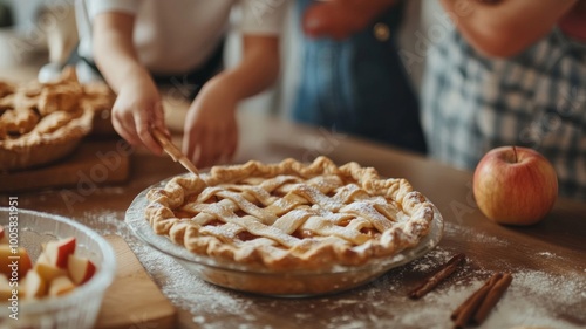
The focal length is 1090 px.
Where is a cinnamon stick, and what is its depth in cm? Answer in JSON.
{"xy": [472, 302], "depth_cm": 82.8}
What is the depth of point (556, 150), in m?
1.361
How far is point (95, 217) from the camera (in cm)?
100.1
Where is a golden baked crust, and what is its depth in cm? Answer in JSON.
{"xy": [291, 213], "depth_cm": 89.8}
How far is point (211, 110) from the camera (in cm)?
113.2
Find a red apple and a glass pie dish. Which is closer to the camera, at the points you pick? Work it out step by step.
Red apple: pixel (515, 185), depth: about 97.5 cm
Glass pie dish: pixel (276, 276), depth: about 80.5 cm
Compare the depths: 80.5 < 97.5
Closer to the camera: glass pie dish
